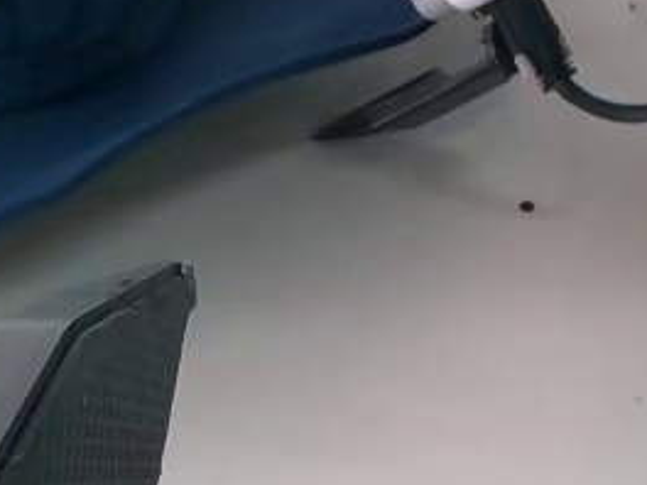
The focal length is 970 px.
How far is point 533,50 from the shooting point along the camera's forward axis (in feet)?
0.939

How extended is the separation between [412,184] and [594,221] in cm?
6.2

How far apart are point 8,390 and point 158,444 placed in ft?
0.083

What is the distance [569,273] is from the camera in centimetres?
30.3

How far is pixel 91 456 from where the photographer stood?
7.9cm

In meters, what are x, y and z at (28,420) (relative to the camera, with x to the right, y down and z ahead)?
(-0.020, 0.012, 0.070)

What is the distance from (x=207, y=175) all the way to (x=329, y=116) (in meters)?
0.051

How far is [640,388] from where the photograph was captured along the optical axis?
274 mm

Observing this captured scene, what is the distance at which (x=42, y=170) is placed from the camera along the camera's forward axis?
0.306m

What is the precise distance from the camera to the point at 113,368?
0.083 meters

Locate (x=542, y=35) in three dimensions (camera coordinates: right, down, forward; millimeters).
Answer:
(66, -62, 284)

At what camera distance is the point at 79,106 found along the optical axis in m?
0.336

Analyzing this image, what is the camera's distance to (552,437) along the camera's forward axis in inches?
10.36

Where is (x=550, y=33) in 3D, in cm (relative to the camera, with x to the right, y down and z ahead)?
(6.9, -6.3, 28.6)

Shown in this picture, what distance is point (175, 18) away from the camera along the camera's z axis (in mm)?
355

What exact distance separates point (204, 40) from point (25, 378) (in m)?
0.288

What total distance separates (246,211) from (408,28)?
8.5 cm
